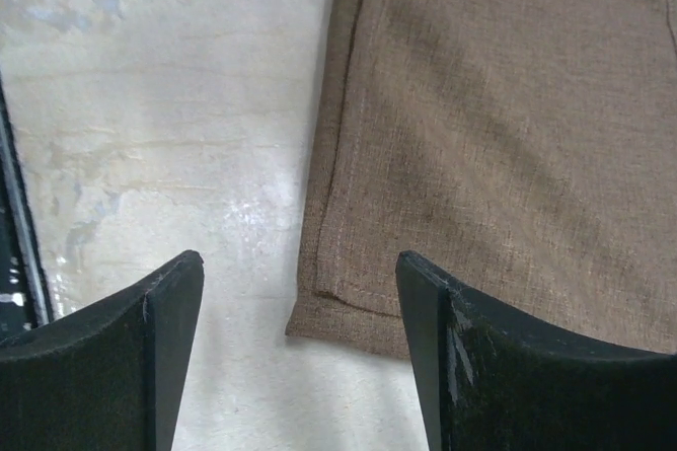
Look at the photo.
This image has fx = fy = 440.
**Question:** From the fingertips, how far forward (along the gripper axis) is the cloth @ 518,157?
(A) 0.051m
(B) 0.029m
(C) 0.089m
(D) 0.017m
**Answer:** (C) 0.089m

**Question:** I need to center on the cloth @ 518,157. Shift left or right?
(A) left
(B) right
**Answer:** (B) right

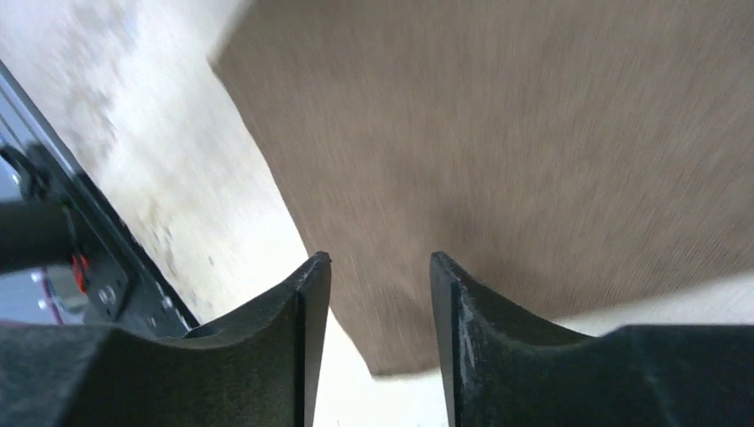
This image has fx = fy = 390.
**Question:** From the fingertips, how far forward (along the gripper axis) is the cloth @ 517,133?
(A) 0.050m
(B) 0.071m
**Answer:** (A) 0.050m

**Question:** I need to center on the cloth @ 517,133. Shift left or right?
(A) left
(B) right
**Answer:** (B) right

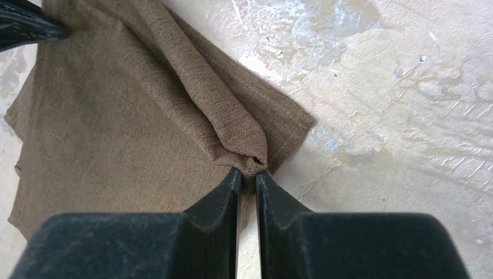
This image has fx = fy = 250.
**Question:** From the fingertips, how far forward (along the gripper axis) is the cloth @ 139,113?
(A) 0.042m
(B) 0.067m
**Answer:** (B) 0.067m

**Question:** I need to center on the cloth @ 139,113. Shift left or right?
(A) left
(B) right
**Answer:** (A) left

